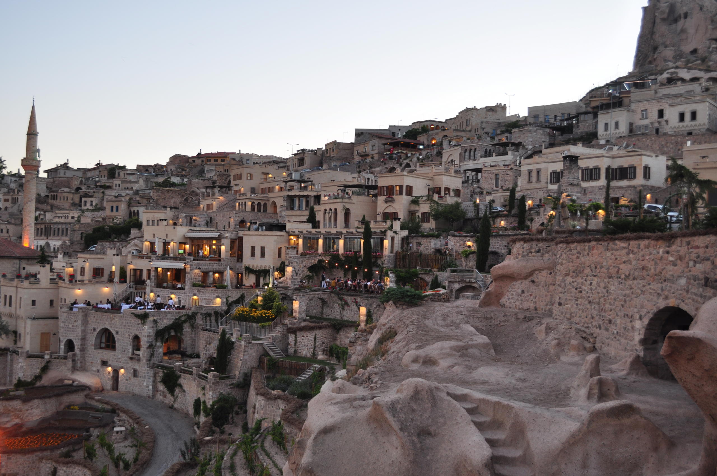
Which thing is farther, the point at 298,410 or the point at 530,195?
the point at 530,195

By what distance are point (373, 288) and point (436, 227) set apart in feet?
46.5

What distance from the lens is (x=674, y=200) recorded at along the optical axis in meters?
40.1

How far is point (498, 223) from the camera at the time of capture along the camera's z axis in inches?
1775

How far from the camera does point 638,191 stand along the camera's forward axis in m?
40.2

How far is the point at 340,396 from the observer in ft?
36.3

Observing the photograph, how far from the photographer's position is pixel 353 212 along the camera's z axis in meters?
50.9

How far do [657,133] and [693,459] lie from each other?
5543 cm

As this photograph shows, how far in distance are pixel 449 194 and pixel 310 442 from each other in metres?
44.3

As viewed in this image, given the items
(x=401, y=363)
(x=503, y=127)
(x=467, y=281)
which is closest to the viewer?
(x=401, y=363)

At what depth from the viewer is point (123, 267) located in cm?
4731

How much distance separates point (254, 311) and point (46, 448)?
44.2 feet

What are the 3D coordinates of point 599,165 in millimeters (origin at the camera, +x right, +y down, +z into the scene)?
(19318, -5819, 44000)

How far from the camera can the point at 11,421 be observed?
105 ft

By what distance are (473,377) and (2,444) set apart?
28575mm

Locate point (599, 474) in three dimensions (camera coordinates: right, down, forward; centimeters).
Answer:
(357, 350, 814)

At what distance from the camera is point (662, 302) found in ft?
38.0

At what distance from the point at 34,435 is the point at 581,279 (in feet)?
98.3

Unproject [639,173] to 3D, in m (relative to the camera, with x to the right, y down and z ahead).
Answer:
(21.55, -4.96, 42.19)

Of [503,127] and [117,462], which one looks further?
[503,127]

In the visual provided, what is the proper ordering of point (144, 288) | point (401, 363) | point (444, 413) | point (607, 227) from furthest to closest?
point (144, 288) → point (607, 227) → point (401, 363) → point (444, 413)

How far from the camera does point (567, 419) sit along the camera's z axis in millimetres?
8883

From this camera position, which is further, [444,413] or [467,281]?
[467,281]
